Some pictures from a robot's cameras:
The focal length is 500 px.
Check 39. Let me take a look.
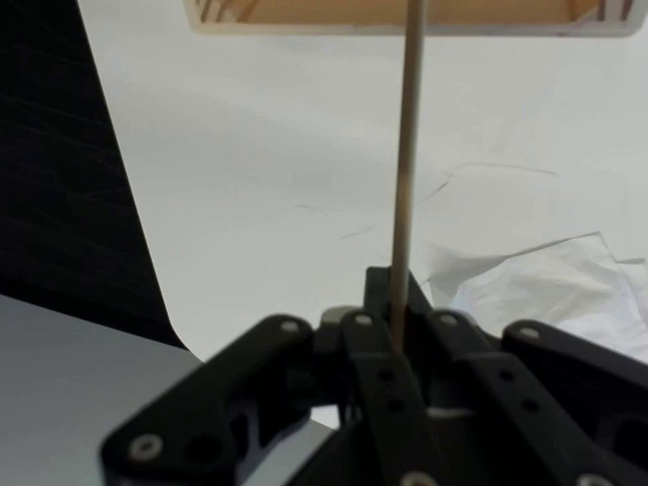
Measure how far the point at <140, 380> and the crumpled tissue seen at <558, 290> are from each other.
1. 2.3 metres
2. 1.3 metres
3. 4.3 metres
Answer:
1
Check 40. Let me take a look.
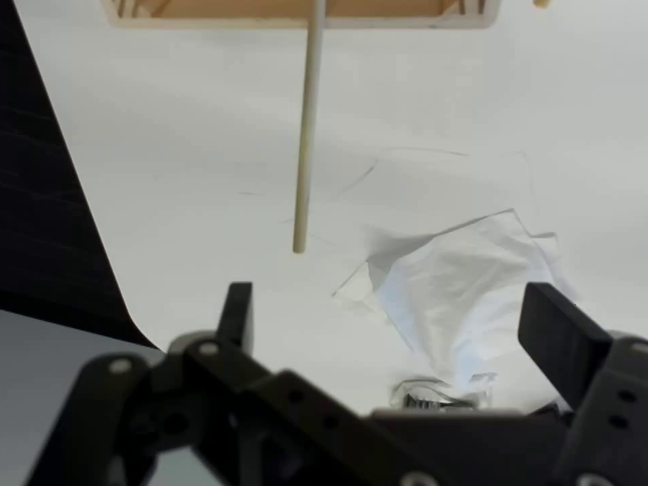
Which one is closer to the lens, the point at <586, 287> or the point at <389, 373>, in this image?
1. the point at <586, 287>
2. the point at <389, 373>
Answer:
1
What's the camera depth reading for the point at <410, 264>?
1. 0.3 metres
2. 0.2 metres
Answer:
1
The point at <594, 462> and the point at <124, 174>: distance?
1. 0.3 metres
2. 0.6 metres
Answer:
1
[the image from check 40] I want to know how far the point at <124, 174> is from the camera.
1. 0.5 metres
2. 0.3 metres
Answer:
2
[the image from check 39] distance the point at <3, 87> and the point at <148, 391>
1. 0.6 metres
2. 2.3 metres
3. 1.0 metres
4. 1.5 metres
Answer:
4
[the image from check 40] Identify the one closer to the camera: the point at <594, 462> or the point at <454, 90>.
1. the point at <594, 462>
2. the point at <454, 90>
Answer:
1
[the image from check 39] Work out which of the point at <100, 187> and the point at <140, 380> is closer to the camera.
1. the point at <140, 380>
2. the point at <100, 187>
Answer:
2
